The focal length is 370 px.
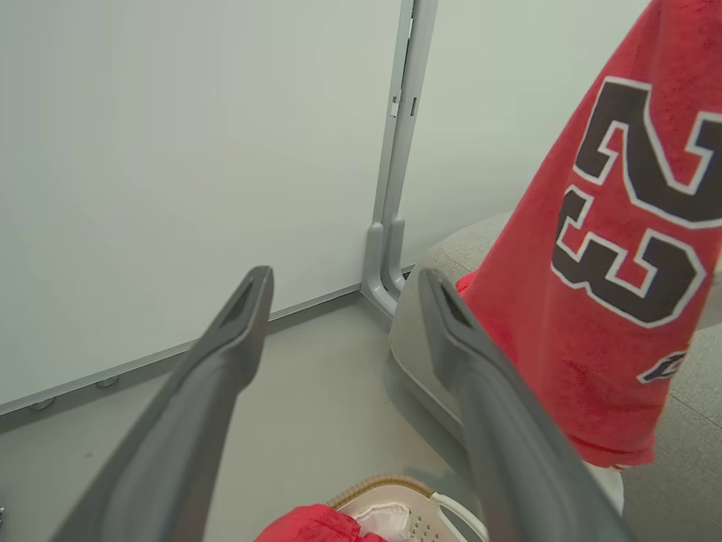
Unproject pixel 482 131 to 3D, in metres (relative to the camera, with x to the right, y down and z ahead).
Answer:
(0.286, -0.330, 0.895)

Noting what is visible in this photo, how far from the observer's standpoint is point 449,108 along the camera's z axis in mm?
797

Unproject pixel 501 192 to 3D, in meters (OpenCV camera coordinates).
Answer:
(0.395, -0.222, 1.069)

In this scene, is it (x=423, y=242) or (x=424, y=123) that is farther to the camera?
(x=423, y=242)

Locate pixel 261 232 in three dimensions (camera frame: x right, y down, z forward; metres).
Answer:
(-0.183, -0.070, 0.665)

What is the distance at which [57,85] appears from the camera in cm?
39.8

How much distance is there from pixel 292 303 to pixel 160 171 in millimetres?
380

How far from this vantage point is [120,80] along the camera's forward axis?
0.435m

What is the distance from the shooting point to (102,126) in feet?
1.462

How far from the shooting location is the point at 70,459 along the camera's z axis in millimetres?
493

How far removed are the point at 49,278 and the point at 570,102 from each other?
125.3 centimetres

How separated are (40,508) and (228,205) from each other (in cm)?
51.3

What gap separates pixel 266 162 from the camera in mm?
606

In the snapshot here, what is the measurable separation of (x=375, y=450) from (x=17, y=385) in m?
0.593

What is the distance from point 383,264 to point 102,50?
0.645m

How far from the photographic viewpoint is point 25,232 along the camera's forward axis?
445mm

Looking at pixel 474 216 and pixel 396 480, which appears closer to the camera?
pixel 396 480

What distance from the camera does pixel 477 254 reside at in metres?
0.547

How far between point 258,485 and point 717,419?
54.2 centimetres

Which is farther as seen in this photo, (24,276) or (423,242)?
(423,242)

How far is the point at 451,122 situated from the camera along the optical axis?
0.822 meters

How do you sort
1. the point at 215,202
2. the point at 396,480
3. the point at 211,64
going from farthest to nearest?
the point at 215,202
the point at 211,64
the point at 396,480

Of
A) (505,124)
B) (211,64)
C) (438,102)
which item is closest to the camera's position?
(211,64)
